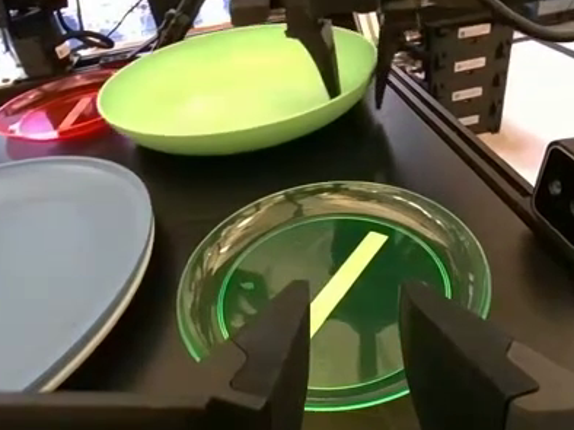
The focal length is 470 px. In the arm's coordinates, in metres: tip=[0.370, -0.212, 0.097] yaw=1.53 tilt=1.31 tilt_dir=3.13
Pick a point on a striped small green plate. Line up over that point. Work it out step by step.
Striped small green plate: at (334, 292)
Spot straight below the gripper: below the picture
Offset right in the picture ≈ -0.005 m
Offset up in the picture ≈ 0.099 m
Picture right, in the arm's axes = (cos(yaw), sin(yaw)) = (cos(1.53), sin(1.53)) = (0.041, 0.999)
Picture up, in the arm's axes = (-sin(yaw), cos(yaw)) = (-0.999, 0.041)
Move = offset right × picture right + offset up × picture up = -0.005 × (0.041, 0.999) + 0.099 × (-0.999, 0.041) = (-0.099, -0.001) m
New position = tip + move = (0.370, -0.212) + (-0.099, -0.001) = (0.271, -0.213) m
Distance to move = √((-0.099)² + (-0.001)²) = 0.099 m
Lined up to begin with (within 0.02 m)? 0.099 ≥ 0.02, so no
